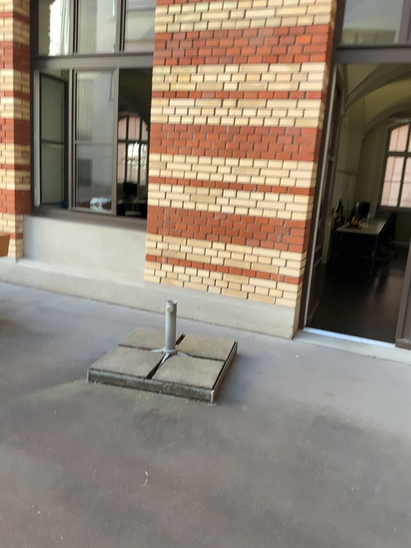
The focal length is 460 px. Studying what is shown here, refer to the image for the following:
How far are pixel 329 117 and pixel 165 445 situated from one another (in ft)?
9.88

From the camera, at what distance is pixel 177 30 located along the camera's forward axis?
13.3 feet

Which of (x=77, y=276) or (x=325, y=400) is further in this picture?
(x=77, y=276)

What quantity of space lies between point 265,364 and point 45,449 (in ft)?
5.79

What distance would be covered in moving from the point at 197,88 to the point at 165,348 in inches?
92.0

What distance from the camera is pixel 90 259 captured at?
16.4 ft

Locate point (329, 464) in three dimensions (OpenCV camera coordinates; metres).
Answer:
(0.63, 0.98, 2.32)

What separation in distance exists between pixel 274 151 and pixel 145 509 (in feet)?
9.72

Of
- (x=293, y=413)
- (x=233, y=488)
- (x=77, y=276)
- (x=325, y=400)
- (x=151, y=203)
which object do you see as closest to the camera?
(x=233, y=488)

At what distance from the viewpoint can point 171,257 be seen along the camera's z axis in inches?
176

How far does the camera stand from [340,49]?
3752 millimetres

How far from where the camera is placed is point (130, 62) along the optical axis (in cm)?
460

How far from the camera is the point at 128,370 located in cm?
306

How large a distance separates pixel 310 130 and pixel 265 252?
110 cm

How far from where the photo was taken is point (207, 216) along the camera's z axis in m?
4.25

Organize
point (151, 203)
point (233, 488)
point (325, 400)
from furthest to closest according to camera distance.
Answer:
point (151, 203)
point (325, 400)
point (233, 488)

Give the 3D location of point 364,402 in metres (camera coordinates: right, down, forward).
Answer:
(1.03, 0.85, 2.99)

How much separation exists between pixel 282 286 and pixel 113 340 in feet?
5.07

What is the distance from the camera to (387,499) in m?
2.11

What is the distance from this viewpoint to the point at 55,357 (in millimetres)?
3367

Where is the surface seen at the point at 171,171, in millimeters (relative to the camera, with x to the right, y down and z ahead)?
(-333, -957, 4320)

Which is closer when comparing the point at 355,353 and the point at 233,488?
the point at 233,488

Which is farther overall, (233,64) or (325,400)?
(233,64)
